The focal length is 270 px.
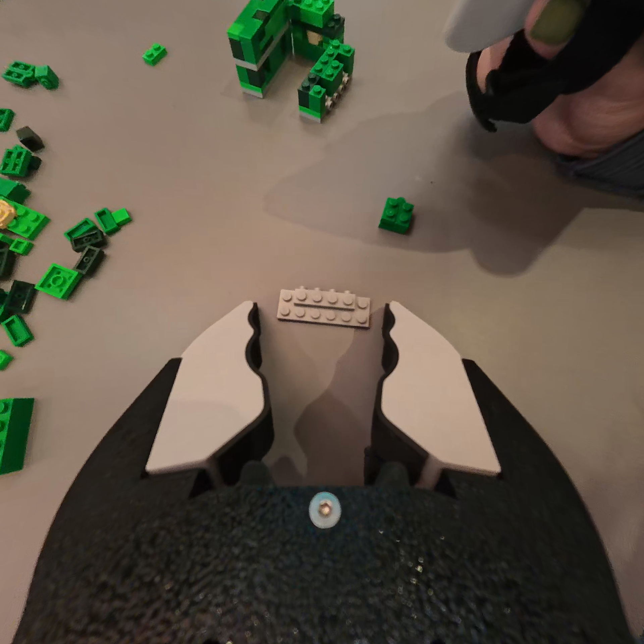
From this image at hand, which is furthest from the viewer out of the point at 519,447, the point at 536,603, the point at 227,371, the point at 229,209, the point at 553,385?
the point at 229,209

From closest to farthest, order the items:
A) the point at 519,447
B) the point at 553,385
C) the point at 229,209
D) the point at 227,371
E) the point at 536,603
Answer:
the point at 536,603, the point at 519,447, the point at 227,371, the point at 553,385, the point at 229,209

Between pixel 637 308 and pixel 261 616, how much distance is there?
0.215 meters

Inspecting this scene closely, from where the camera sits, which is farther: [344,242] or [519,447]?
[344,242]

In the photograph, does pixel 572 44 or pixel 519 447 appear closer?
pixel 519 447

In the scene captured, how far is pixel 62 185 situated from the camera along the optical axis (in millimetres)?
165

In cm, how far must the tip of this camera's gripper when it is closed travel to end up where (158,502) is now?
10.6

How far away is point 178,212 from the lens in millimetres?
161

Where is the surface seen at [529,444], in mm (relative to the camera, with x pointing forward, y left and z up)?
(65, -50, -29)

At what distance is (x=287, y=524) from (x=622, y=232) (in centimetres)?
23.1

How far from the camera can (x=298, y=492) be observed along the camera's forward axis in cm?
5.3

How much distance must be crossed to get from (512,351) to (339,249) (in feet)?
0.350

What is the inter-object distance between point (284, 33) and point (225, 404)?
0.238 meters

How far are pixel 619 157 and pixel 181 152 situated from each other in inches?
9.78

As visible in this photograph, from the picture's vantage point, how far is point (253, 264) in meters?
0.153

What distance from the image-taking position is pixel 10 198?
0.511ft

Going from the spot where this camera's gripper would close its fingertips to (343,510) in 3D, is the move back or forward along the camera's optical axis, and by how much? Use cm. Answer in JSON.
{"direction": "back", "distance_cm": 9.4}

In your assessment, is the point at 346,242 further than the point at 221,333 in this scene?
Yes

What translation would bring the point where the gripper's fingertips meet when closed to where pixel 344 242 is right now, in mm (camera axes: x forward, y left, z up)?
(13, -13, 37)

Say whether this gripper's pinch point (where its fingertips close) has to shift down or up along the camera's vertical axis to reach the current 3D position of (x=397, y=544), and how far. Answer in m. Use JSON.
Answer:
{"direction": "down", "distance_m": 0.046}

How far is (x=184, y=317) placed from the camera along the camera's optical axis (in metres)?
0.145

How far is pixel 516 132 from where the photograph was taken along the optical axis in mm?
178

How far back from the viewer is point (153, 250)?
6.08 inches

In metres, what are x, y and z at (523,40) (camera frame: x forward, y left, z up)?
(0.101, -0.075, 0.105)

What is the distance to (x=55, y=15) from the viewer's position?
20.5 cm

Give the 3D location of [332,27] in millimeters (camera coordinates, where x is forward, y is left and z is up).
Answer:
(173, -7, 189)
